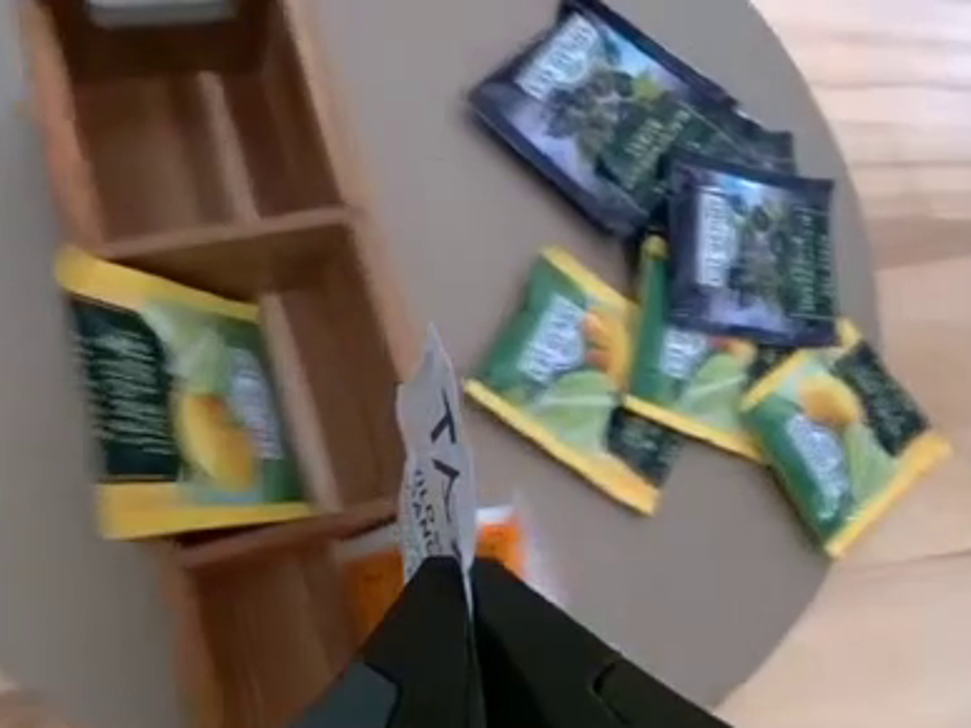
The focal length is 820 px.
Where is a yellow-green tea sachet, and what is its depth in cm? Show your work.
Pixel: (831, 415)
Edge pixels: (781, 364), (892, 504)
Span in the image = sqrt((892 - 781)^2 + (504 - 364)^2) = 179 px
Physical span: about 6.7 cm
Depth = focal length * physical span / span in the image = 820 * 6.7 / 179 = 30.7 cm
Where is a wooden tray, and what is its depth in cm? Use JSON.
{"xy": [201, 179], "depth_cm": 24.7}
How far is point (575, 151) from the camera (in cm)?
28.2
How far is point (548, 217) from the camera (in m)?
0.287
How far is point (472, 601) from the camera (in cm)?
9.1
